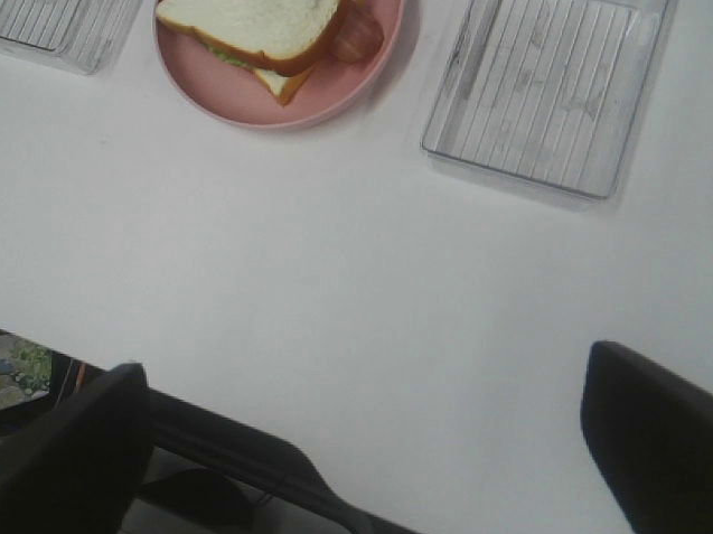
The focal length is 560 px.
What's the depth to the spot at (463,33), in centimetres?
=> 45.0 centimetres
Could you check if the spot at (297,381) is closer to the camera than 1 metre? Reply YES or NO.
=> YES
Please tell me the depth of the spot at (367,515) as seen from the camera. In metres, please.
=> 0.401 metres
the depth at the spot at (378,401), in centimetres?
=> 41.0 centimetres
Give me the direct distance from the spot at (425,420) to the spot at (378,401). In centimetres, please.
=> 3.6 centimetres
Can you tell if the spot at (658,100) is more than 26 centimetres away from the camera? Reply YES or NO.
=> YES
